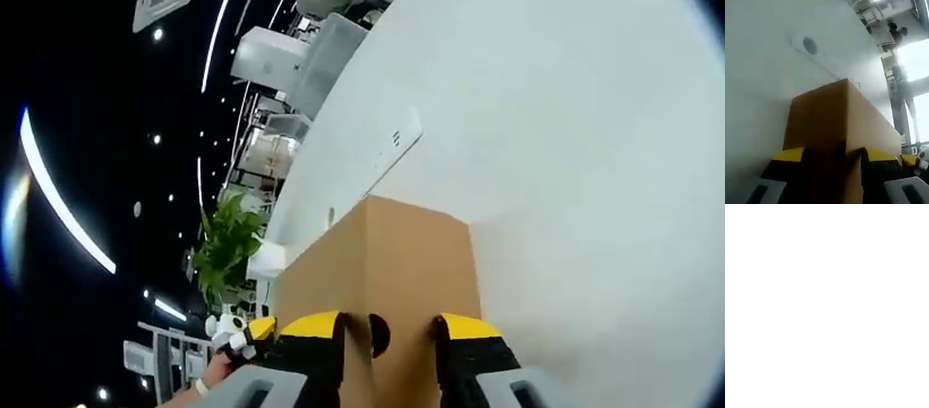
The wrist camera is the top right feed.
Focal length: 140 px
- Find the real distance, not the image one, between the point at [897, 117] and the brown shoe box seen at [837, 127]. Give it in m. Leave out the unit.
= 2.363
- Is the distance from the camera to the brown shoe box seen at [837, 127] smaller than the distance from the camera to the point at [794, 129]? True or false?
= True.
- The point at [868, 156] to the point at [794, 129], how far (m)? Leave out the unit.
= 0.086
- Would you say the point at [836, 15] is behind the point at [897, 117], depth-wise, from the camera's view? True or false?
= False.
